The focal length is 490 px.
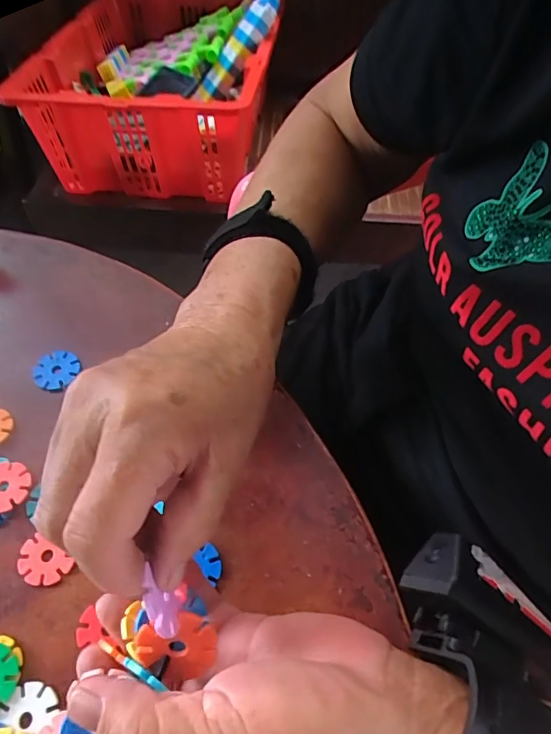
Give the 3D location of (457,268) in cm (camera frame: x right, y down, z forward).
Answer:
(8.1, -4.3, 21.9)

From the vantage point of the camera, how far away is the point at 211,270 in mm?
242

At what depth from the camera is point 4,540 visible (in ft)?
0.933

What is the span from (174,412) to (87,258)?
28.8cm

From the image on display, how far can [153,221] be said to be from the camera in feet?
2.479

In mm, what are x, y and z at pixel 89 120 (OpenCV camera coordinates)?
(-245, -324, 659)

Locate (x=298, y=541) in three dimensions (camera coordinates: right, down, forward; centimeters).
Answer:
(1.3, 10.1, 27.8)

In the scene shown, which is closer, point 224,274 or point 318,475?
point 224,274

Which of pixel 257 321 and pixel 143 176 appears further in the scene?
pixel 143 176

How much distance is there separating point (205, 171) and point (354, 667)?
0.773m

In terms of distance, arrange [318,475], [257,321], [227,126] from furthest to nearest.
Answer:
[227,126]
[318,475]
[257,321]

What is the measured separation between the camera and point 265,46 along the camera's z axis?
76.8cm

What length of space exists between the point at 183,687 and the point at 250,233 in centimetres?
20.6

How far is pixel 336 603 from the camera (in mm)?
261

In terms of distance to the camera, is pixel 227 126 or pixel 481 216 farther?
pixel 227 126

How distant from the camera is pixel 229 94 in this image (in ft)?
2.721

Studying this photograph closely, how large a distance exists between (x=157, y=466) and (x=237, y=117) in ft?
2.012

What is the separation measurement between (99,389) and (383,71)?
23.2cm

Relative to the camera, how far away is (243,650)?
0.199 meters

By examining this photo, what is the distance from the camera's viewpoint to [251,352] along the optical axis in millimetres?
196

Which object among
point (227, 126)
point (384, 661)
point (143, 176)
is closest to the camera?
point (384, 661)

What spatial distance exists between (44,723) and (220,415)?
19.1 cm

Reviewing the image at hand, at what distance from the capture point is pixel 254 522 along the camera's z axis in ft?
0.927
